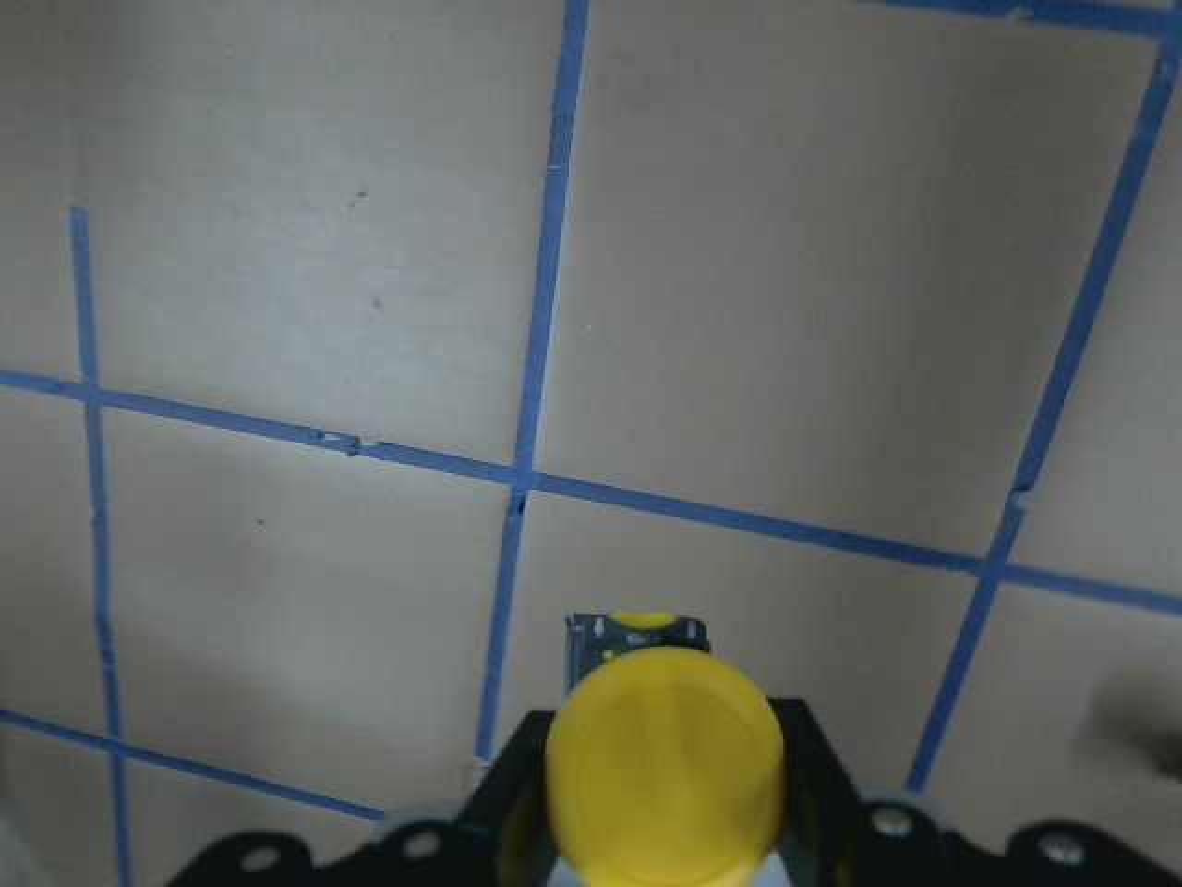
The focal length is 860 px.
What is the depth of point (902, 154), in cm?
36.5
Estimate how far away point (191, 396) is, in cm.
46.7
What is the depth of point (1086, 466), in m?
0.40
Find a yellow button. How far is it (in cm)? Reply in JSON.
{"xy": [667, 743], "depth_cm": 13.7}
